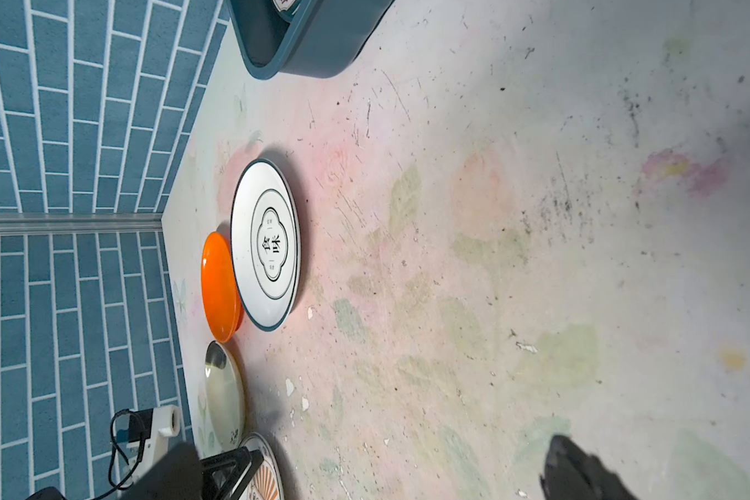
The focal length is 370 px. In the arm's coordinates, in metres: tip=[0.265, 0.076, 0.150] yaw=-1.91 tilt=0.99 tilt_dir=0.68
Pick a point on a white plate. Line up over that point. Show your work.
White plate: pixel (266, 239)
Going straight down, the gripper lands at: (590, 353)
Gap right in the picture ≈ -0.343 m
Gap up in the picture ≈ 0.053 m
Picture right, in the arm's axes = (cos(yaw), sin(yaw)) = (cos(-1.91), sin(-1.91)) = (-0.333, -0.943)
Picture up, in the arm's axes = (-sin(yaw), cos(yaw)) = (0.943, -0.333)
Move = gap right × picture right + gap up × picture up = -0.343 × (-0.333, -0.943) + 0.053 × (0.943, -0.333) = (0.164, 0.306) m
New position = tip + move = (0.265, 0.076) + (0.164, 0.306) = (0.429, 0.382) m
Distance to move = √(0.164² + 0.306²) = 0.347 m
Lined up before moving (within 0.02 m)? 0.347 ≥ 0.02, so no
